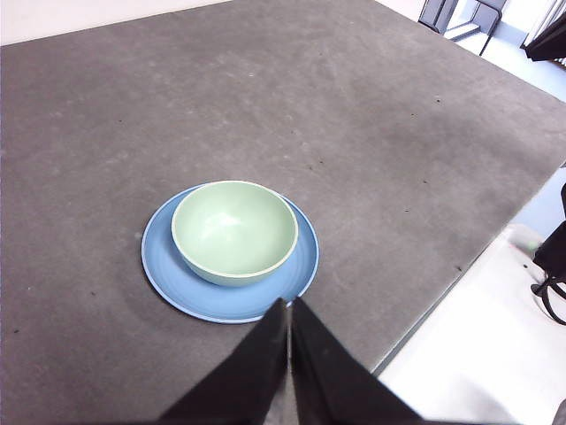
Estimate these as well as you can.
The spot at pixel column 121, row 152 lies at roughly 56.7 centimeters from the camera.
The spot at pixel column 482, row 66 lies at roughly 94.7 centimeters from the camera.
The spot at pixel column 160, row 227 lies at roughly 47.3 centimeters from the camera.
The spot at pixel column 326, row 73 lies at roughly 81.1 centimeters from the camera.
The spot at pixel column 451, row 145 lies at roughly 71.2 centimeters from the camera.
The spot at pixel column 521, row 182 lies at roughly 67.3 centimeters from the camera.
